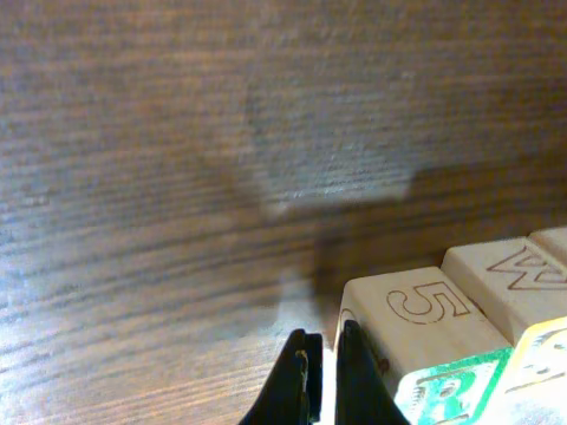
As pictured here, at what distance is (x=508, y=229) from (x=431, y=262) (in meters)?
0.026

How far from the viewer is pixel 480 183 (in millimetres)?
97

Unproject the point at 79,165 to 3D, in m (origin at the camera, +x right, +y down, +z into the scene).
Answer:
(-0.036, -0.008, 0.071)

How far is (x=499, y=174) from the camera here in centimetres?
9.7

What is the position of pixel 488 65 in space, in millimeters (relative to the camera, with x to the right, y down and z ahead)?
(45, -33, 81)

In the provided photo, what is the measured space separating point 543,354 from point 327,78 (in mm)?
81

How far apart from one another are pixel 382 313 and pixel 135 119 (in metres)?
0.066

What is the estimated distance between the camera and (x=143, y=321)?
0.091m

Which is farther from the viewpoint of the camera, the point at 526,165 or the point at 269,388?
the point at 526,165

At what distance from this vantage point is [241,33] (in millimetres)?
67

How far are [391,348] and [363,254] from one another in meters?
0.026

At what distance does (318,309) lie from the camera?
104 mm

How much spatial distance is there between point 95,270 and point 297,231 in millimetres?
43

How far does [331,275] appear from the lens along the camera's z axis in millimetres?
99

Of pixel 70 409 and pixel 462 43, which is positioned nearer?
pixel 462 43

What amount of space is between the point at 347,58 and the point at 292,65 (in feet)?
0.036

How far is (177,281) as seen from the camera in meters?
0.088

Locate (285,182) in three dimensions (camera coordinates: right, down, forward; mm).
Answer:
(1, -6, 83)

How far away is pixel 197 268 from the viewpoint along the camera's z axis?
0.088 meters

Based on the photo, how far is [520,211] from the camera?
0.348 feet
